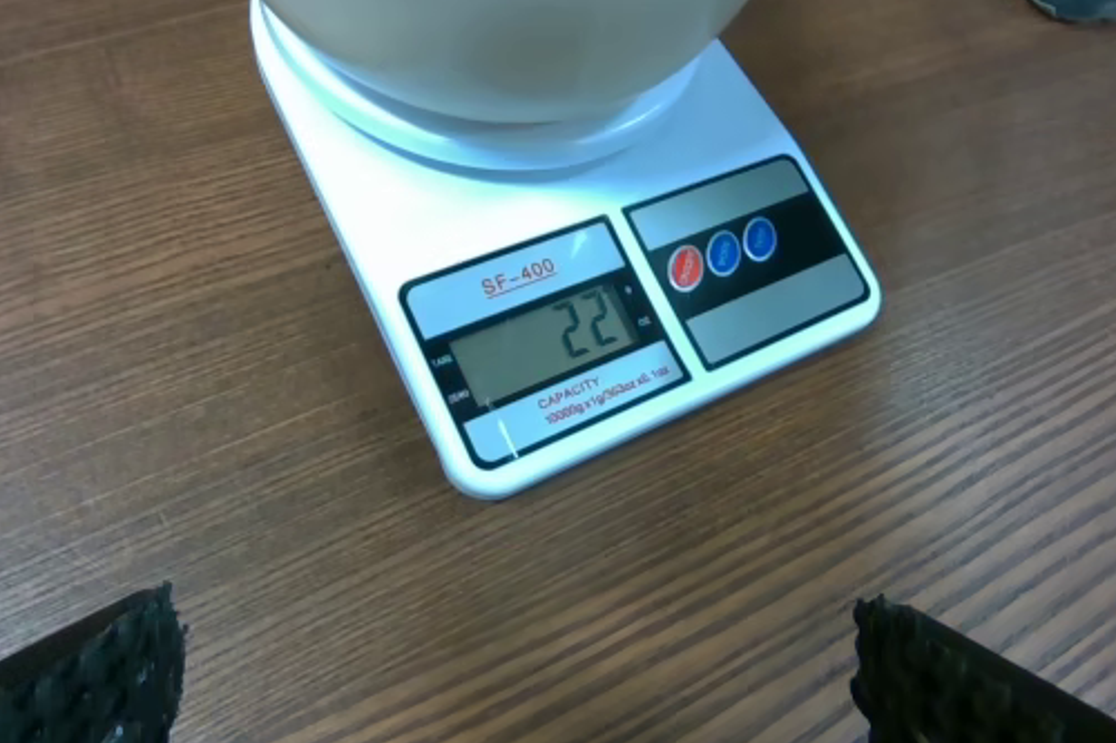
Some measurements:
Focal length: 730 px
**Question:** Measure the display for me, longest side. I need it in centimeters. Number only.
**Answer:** 5.1

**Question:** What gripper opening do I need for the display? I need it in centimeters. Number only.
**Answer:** 1.9

